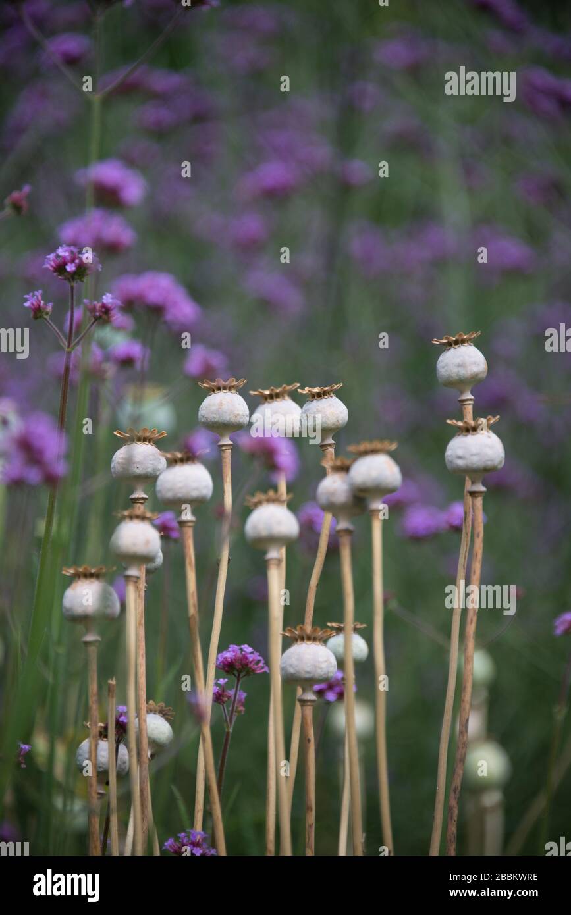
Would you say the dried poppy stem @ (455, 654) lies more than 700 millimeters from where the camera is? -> yes
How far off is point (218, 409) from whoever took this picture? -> 900 millimeters
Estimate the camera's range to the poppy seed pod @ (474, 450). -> 863 millimeters
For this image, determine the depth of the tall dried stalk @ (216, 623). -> 907 millimeters
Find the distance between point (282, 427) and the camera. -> 891 millimeters
